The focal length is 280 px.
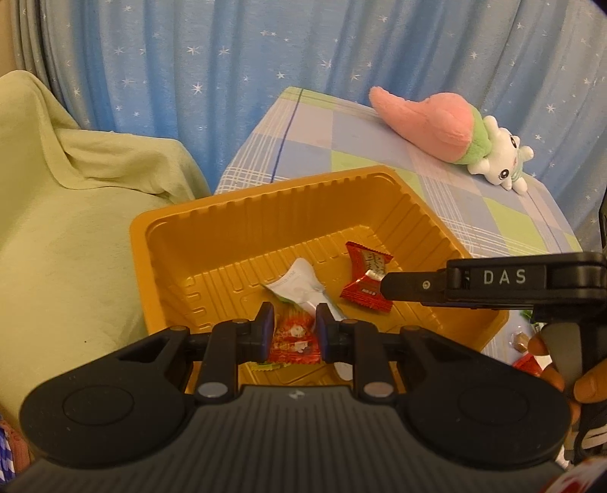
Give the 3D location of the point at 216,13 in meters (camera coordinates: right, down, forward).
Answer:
(-0.192, -0.545, 0.497)

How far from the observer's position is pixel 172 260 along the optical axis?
224 millimetres

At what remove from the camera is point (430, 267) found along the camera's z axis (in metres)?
0.27

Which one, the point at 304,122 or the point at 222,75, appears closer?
the point at 304,122

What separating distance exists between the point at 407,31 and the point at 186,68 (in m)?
0.57

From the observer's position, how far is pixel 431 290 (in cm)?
14.5

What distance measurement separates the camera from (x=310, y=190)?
0.26 meters

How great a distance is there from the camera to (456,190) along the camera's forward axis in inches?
16.97

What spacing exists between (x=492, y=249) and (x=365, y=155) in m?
0.25

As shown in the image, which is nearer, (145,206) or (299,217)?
(299,217)

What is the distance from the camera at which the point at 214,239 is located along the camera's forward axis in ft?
0.78

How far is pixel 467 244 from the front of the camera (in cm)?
34.6

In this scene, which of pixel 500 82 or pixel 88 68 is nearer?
pixel 500 82

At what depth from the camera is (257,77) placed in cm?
63.9

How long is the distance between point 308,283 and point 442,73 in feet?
2.16

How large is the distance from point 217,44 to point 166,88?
0.23 metres

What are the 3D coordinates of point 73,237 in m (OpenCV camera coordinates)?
(-0.618, -0.007, 0.608)

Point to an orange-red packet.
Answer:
[294, 341]
